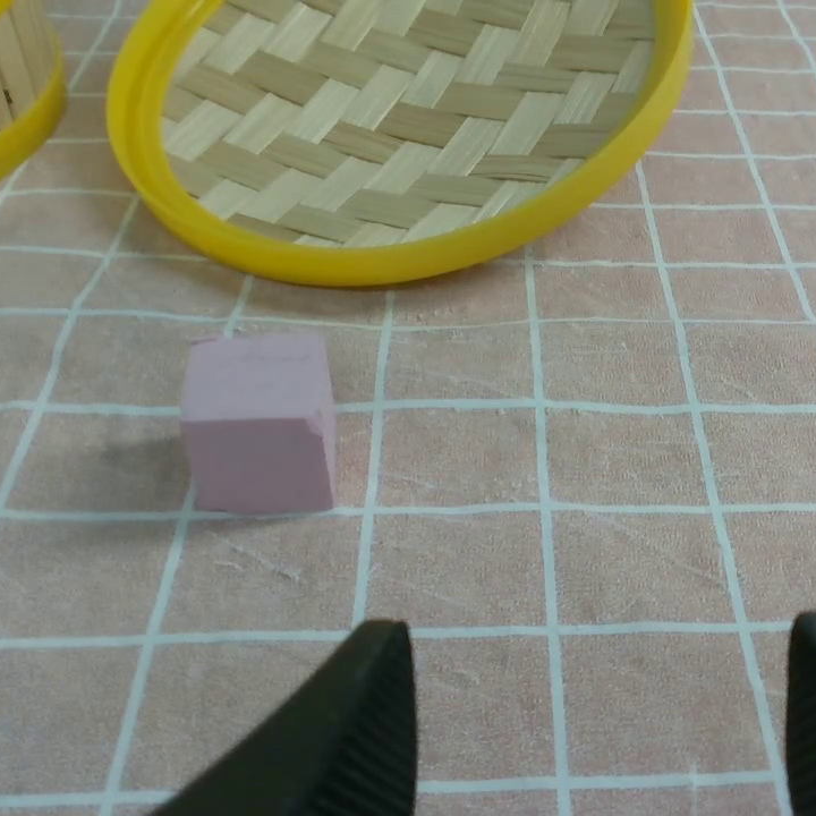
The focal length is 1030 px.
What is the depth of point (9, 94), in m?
0.39
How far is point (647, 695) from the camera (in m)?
0.24
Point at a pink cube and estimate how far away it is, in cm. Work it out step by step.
Pixel: (256, 421)
Opposite edges: (253, 336), (262, 512)
Size in the image = sqrt((262 - 253)^2 + (512 - 336)^2) = 176 px
Physical size: about 4.7 cm
Depth = focal length * physical size / size in the image = 1030 * 4.7 / 176 = 27.5 cm
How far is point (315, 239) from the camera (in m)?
0.36
